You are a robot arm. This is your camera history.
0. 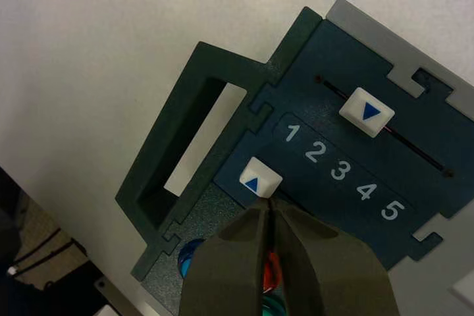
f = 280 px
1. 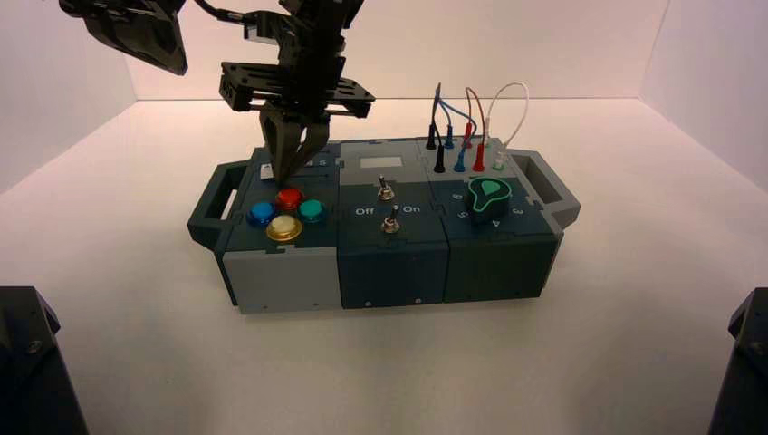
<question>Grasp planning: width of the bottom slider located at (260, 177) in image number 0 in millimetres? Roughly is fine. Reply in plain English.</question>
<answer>The bottom slider located at (260, 177) in image number 0: about 19 mm.</answer>
